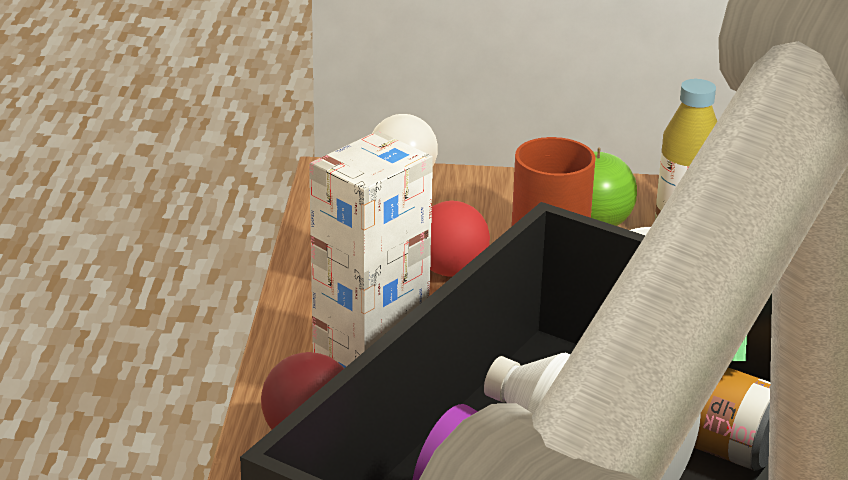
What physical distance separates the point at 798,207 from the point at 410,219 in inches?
27.64

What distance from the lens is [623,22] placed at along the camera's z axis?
5.999 ft

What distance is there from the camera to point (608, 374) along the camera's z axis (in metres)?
0.626

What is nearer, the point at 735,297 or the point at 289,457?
the point at 735,297

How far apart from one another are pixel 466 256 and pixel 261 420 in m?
0.254

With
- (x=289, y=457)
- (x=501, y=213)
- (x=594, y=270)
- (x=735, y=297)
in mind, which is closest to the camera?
(x=735, y=297)

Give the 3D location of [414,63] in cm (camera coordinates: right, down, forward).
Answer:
(-1.0, -18.9, 187.1)

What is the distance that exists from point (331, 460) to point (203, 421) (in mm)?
1511

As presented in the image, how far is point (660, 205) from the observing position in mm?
1566

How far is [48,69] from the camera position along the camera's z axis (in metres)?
3.751

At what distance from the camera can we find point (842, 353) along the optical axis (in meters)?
0.768

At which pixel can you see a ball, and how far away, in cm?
[456, 236], 150.6 cm

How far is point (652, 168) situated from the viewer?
191.5 centimetres

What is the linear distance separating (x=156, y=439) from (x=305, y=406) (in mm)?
1528

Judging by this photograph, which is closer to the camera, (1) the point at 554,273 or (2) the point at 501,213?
(1) the point at 554,273

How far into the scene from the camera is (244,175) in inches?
132.62

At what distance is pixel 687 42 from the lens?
183.5 centimetres

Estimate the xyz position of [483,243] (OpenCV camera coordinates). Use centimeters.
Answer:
(5.2, 0.3, 152.0)
